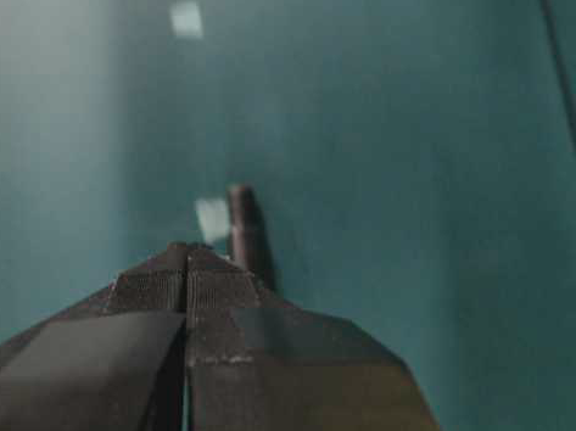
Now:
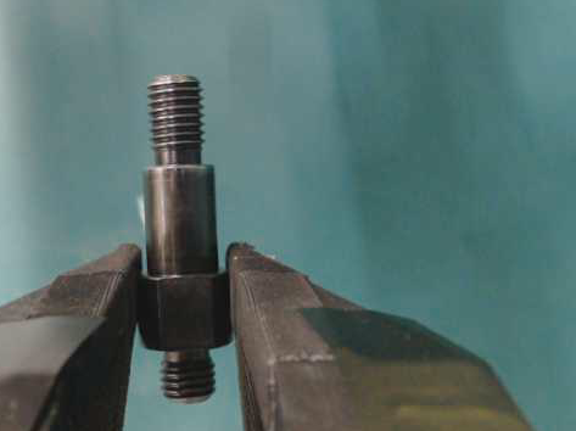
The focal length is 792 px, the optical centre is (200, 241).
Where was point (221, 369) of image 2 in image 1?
hidden
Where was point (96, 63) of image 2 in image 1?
[149, 113]
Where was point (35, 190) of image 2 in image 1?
[109, 191]
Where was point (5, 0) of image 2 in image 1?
[92, 72]
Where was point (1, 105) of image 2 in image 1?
[88, 137]
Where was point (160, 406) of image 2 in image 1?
hidden
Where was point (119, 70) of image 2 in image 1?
[163, 117]
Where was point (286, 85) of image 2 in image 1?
[269, 129]
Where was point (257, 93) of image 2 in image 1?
[250, 133]
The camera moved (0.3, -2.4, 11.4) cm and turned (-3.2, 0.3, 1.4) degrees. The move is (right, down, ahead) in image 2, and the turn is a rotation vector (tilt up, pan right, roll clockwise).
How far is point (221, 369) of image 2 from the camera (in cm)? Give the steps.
Same point in image 1: hidden, so can't triangulate
Depth by eye ≈ 19.8 cm
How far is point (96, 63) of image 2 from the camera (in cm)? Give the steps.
Same point in image 1: (149, 113)
Lens distortion: small
With the camera's turn undone = (149, 113) rotated by (3.2, -0.3, -1.4) degrees = (141, 68)
Parallax in x = 141 - 96 = 45 px
Pixels from centre = 141 - 200 = -59 px
Depth = (focal length × move right - pixels from centre × move ahead) / parallax = (792 × 0.3 - (-59) × 11.4) / 45 = (237.6 - (-672.6)) / 45 = 910.2 / 45 = 20.2 cm
